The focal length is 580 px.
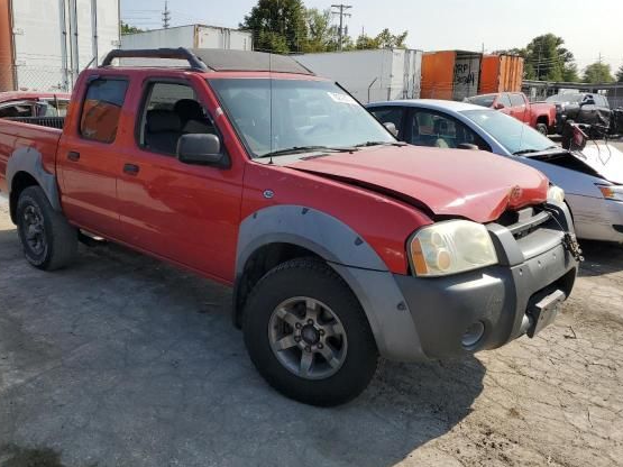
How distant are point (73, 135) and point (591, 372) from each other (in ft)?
14.1

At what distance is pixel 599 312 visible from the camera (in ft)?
15.6

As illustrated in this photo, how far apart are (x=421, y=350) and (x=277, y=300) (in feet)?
2.71

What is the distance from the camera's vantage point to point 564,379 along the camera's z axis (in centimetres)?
365

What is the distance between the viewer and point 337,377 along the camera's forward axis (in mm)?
3058

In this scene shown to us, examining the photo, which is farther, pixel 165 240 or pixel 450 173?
pixel 165 240

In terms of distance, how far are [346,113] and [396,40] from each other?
5114 cm

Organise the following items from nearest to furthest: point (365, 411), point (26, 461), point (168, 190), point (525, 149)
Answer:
point (26, 461) → point (365, 411) → point (168, 190) → point (525, 149)

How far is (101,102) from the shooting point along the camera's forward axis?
4.58 meters

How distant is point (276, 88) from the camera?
13.3 feet

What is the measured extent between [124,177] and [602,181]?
465 cm

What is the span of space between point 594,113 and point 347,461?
20.4 meters

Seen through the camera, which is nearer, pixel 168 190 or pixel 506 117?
pixel 168 190

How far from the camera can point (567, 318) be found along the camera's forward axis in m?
4.64

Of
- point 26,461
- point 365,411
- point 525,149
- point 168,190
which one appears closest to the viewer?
point 26,461

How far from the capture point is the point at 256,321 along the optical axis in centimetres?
328

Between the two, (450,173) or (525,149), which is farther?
(525,149)

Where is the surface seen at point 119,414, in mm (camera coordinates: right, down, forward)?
(-1038, 980, 3105)

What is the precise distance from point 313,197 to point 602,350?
2467 mm

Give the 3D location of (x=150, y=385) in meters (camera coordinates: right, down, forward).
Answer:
(-0.95, 0.90, 3.42)

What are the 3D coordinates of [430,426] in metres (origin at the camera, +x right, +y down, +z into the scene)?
(0.64, 1.03, 3.12)

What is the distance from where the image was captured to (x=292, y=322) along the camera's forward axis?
3210 millimetres

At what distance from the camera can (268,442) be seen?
2.92m
